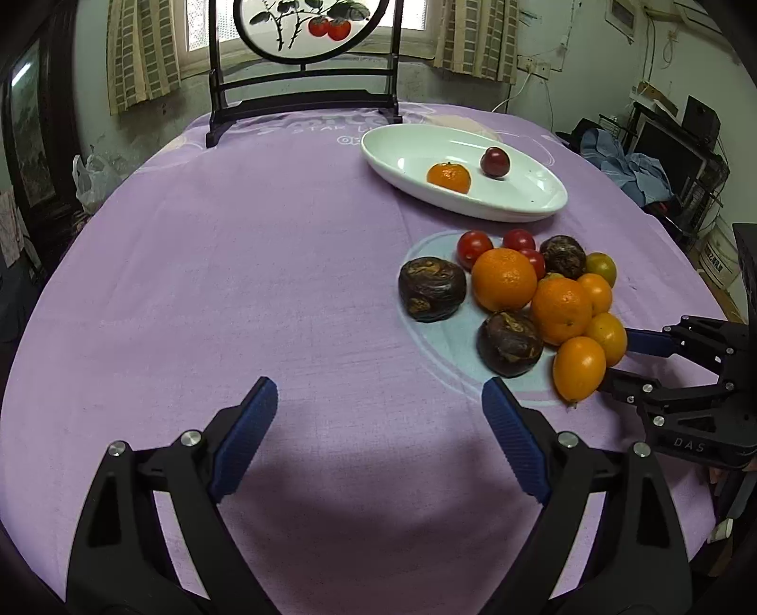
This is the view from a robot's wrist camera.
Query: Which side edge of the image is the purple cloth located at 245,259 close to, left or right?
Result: Left
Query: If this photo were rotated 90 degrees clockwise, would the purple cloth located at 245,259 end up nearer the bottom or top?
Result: Top
